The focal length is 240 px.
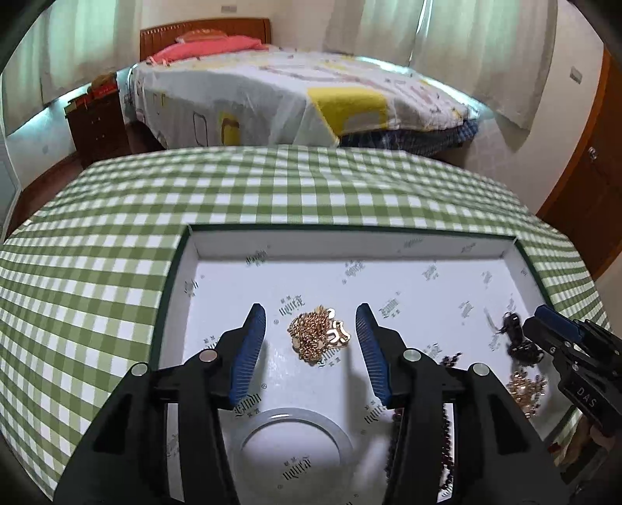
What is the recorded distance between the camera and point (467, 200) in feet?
1.092

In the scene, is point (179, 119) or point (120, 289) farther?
point (179, 119)

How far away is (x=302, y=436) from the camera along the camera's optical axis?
106mm

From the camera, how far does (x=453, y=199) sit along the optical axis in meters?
0.311

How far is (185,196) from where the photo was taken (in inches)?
8.81

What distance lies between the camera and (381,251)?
0.192m

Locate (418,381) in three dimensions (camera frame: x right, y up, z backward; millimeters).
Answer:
(34, -41, -62)

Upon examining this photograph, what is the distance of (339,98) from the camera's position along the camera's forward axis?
1.147ft

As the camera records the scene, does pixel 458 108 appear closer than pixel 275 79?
No

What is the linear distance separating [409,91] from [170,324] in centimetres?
98.6

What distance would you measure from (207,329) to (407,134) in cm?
67.0

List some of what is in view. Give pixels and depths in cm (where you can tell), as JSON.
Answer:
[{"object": "white bangle", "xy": [297, 437]}, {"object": "white tray", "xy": [218, 248], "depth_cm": 17.1}]

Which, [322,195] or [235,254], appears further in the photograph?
[322,195]

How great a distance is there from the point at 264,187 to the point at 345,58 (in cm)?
161.1

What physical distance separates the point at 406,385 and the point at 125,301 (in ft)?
0.632

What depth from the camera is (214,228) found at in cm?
16.0

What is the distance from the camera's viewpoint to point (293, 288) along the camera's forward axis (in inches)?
6.71

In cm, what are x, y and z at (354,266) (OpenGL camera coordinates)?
(3.5, -1.3, -19.0)
